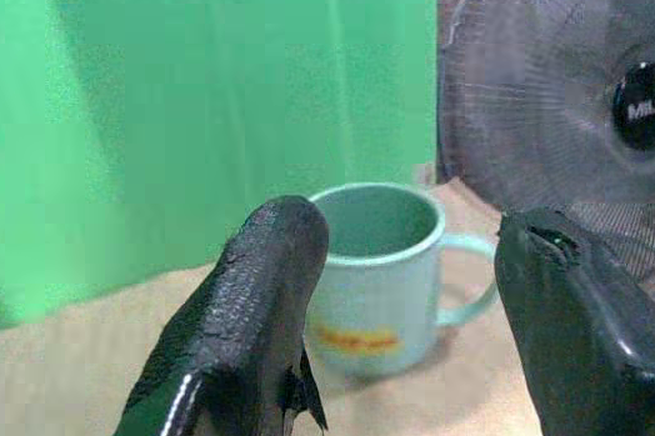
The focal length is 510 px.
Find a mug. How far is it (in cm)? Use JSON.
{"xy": [374, 317], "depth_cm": 25.1}
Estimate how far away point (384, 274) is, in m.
0.238
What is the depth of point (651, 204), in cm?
61.6
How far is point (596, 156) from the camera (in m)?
0.546
